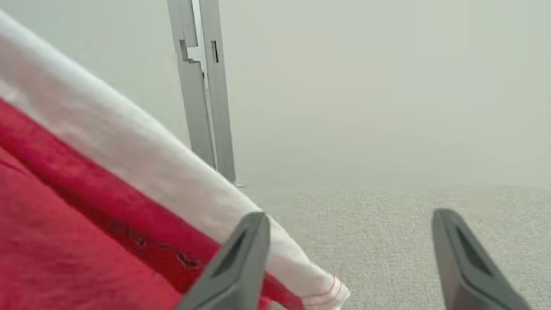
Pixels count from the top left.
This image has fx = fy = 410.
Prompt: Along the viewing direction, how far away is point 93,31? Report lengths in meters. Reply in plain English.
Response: 0.738m.

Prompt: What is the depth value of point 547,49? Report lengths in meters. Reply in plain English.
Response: It's about 0.670m away.

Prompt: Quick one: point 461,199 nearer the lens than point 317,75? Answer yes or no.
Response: Yes.

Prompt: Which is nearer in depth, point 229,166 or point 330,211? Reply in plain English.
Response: Point 330,211 is closest.

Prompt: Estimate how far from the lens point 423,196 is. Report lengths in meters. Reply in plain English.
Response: The depth is 0.449m.

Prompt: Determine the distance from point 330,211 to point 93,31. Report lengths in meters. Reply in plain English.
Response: That's roughly 0.545m.

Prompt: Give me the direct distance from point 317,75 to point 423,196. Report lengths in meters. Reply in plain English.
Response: It's about 0.349m.

